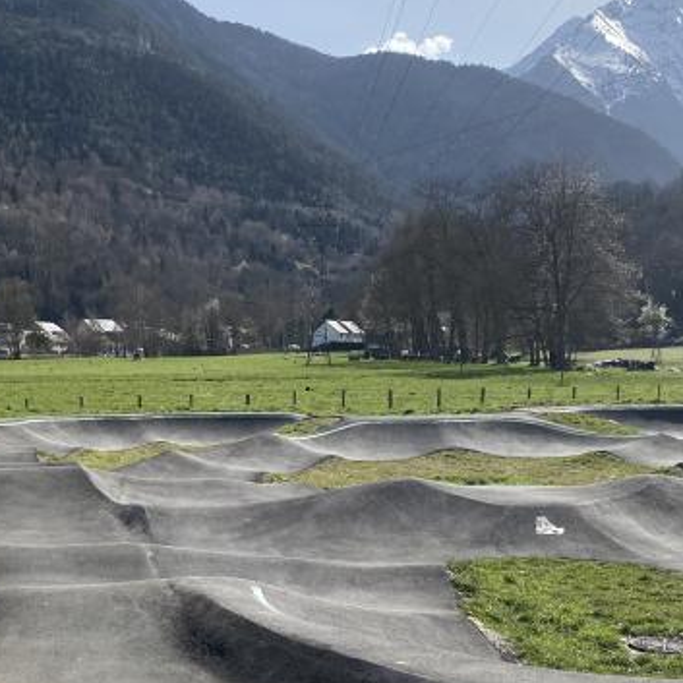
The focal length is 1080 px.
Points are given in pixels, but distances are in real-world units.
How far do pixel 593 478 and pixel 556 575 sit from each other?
35.2 feet

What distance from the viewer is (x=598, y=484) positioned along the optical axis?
2347 cm

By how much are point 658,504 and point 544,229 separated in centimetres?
6032

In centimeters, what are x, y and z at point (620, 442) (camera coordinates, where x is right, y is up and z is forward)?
(858, -314, 3355)

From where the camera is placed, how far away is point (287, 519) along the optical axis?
68.7ft

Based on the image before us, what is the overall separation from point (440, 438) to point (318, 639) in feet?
71.9

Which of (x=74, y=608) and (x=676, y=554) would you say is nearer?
(x=74, y=608)

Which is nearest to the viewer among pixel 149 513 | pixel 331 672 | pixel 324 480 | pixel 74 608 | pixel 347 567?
pixel 331 672

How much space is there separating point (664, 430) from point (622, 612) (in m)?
24.6

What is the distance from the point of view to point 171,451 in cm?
2859

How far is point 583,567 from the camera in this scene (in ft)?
62.4

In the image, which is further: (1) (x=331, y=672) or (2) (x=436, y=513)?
(2) (x=436, y=513)

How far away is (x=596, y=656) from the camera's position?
13.8m

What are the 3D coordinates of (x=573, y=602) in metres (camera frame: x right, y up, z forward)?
(3.60, -4.06, 16.63)

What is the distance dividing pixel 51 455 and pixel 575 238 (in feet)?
185

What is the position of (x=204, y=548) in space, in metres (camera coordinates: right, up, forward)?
(-2.47, -3.73, 19.02)

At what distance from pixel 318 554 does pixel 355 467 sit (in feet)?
34.5

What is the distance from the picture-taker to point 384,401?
163 ft

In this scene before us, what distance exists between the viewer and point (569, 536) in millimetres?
20529

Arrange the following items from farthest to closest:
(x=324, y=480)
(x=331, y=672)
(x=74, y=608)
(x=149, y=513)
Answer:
(x=324, y=480)
(x=149, y=513)
(x=74, y=608)
(x=331, y=672)

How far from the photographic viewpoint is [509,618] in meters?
15.4

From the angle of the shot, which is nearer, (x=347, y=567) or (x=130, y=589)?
(x=130, y=589)

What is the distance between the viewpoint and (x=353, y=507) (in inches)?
832
